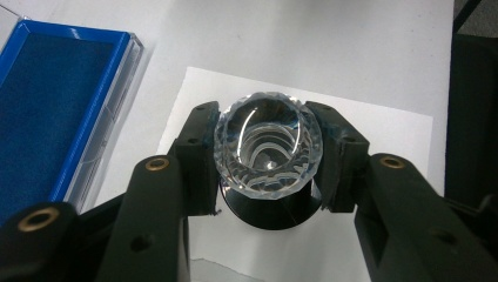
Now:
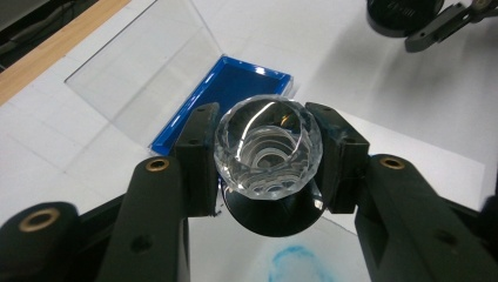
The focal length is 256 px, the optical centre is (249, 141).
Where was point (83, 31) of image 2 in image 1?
out of view
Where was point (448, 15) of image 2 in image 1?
moved
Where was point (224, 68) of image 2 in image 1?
[30, 39]
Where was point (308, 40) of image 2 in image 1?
out of view
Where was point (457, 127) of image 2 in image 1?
[391, 59]
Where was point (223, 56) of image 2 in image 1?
[23, 21]
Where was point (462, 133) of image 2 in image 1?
[399, 68]
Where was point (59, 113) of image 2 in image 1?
out of view
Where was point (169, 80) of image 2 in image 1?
out of view
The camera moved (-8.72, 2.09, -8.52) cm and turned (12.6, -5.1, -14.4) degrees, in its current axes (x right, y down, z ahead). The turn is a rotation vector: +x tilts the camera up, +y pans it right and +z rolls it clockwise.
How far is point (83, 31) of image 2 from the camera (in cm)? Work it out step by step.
In image 1: out of view, so can't triangulate
Depth by eye ≈ 40.0 cm
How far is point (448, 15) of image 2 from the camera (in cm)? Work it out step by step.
In image 1: it moved, so can't triangulate
Depth by eye ≈ 18.5 cm
